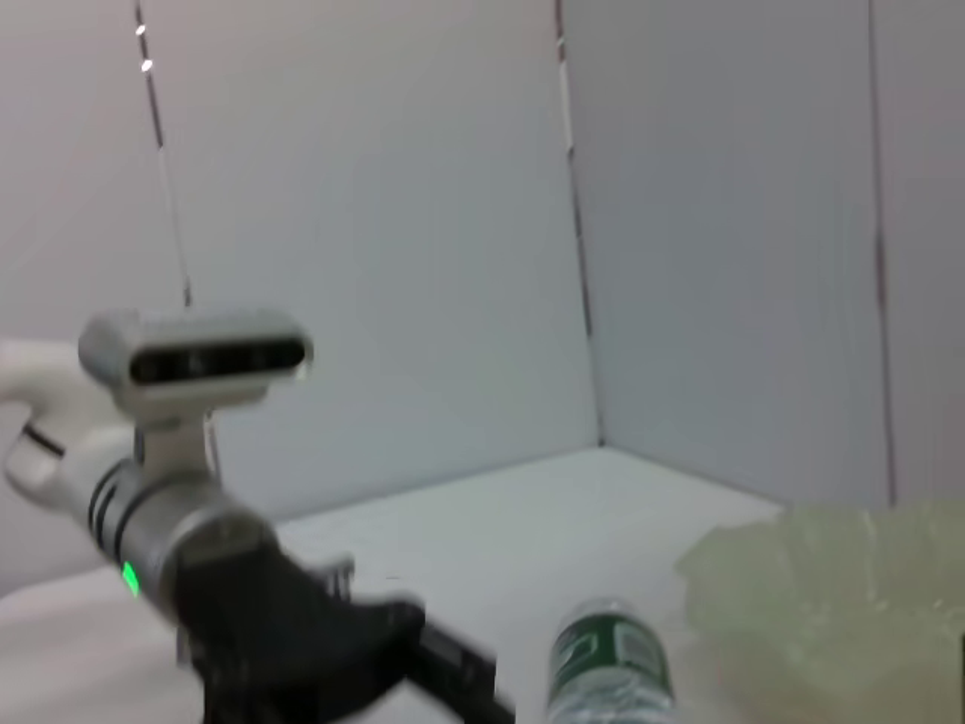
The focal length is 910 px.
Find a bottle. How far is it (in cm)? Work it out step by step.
Location: (608, 662)
Opposite edges: (551, 661), (665, 661)
Size in the image = 665 − 551 = 114 px
Actual size ≈ 5.4 cm
Depth = focal length × actual size / size in the image = 910 × 5.4 / 114 = 43.1 cm
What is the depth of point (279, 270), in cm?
86.8
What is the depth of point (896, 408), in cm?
63.0
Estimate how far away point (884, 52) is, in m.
0.582
